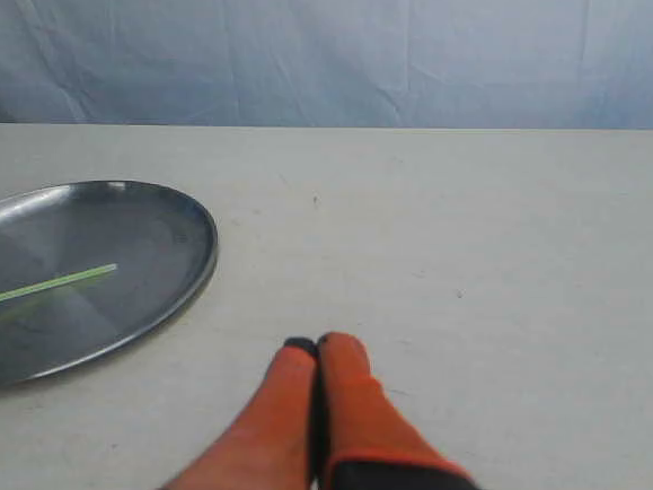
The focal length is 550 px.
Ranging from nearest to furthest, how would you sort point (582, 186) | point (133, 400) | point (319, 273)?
point (133, 400) < point (319, 273) < point (582, 186)

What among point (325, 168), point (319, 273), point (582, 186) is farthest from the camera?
point (325, 168)

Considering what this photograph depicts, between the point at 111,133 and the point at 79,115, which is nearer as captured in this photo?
the point at 111,133

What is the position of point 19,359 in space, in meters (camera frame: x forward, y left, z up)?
(0.365, 0.200, -0.074)

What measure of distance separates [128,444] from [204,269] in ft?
0.496

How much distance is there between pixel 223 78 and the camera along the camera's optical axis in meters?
0.792

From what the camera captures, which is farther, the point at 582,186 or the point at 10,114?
the point at 10,114

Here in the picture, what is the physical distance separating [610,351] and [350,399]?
33.0 cm

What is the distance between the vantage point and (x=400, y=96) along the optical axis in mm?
765

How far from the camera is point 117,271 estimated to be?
442 mm

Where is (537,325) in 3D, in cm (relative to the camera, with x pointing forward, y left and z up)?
(38.4, -14.3, -5.5)

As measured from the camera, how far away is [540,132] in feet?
2.100

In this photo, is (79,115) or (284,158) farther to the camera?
(79,115)

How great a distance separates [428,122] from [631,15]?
268 mm

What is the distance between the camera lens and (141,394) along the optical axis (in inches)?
13.56

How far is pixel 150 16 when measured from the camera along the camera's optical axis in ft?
2.487

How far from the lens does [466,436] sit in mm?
314

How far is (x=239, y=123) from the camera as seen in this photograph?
0.828 metres

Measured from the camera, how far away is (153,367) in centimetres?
36.3

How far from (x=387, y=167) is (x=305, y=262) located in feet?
0.601

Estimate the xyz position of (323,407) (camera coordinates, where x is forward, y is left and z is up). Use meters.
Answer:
(0.097, 0.001, -0.028)

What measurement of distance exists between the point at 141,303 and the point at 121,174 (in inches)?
9.23

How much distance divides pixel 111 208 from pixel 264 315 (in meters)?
0.215
